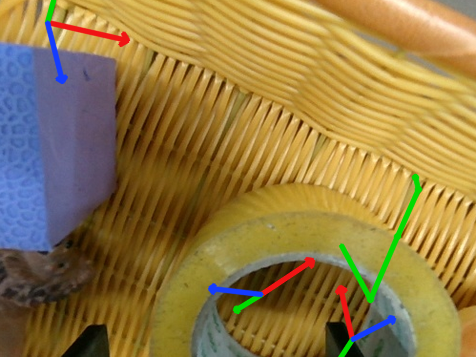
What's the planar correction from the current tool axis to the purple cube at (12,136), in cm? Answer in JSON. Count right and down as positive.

{"right_cm": -5.7, "down_cm": -8.3}

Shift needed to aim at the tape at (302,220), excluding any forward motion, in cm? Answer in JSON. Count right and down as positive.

{"right_cm": 3.0, "down_cm": -5.6}

